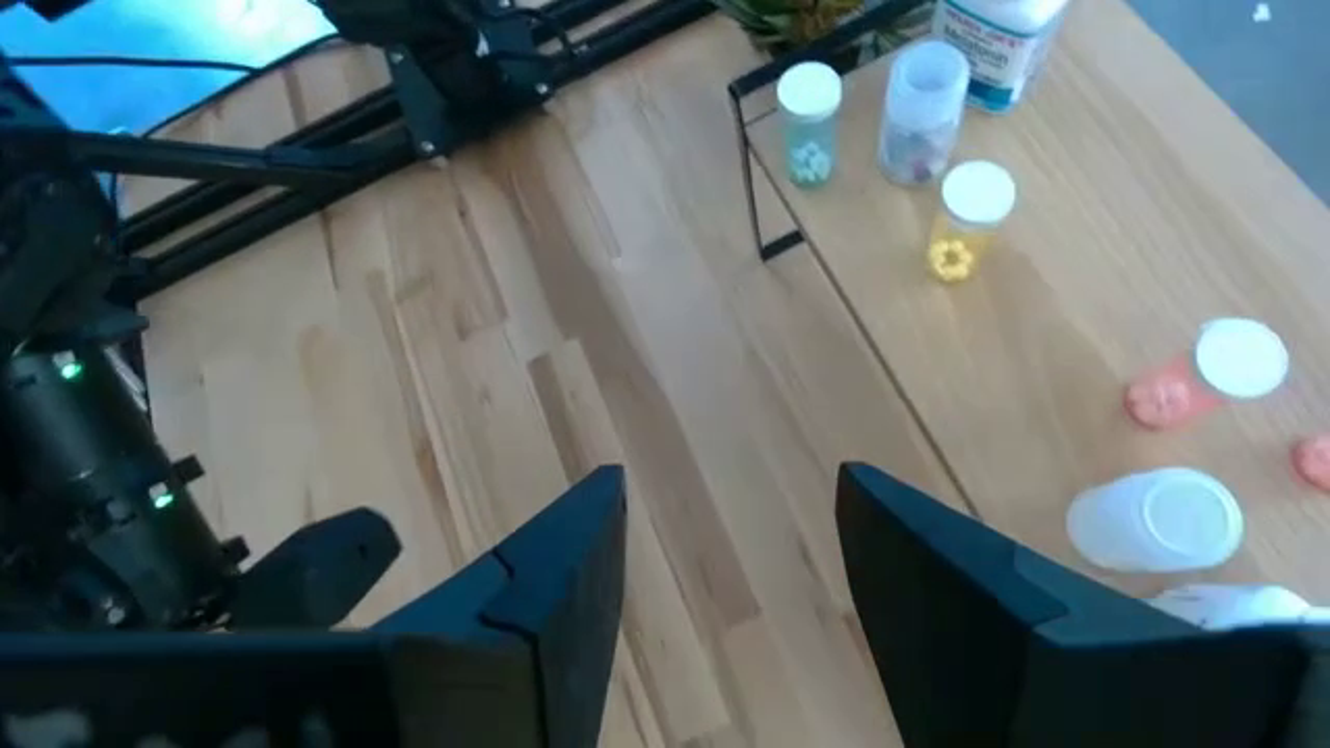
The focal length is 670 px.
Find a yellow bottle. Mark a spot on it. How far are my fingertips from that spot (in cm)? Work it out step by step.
Where the fingertips would meet: pixel (743, 491), depth ≈ 10.9 cm
Yellow bottle: pixel (977, 185), depth ≈ 25.7 cm
Ahead = object depth - fingertip depth = 25.7 - 10.9 = 14.8 cm
Right of the fingertips ≈ 10.4 cm
Down from the fingertips ≈ -9.2 cm
Distance = √(ahead² + right² + down²) = √(14.8² + 10.4² + (-9.2)²) = 20.3 cm
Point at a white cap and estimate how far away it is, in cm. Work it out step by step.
Position in the image: (1239, 345)
Opposite edges: (1242, 318), (1242, 397)
Apparent size = 397 - 318 = 79 px
True size ≈ 2.7 cm
Distance = focal length · true size / apparent size = 670 · 2.7 / 79 = 22.9 cm
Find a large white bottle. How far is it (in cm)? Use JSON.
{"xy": [1216, 605], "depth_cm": 21.3}
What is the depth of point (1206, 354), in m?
0.223
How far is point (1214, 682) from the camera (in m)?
0.040
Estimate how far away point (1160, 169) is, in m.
0.310
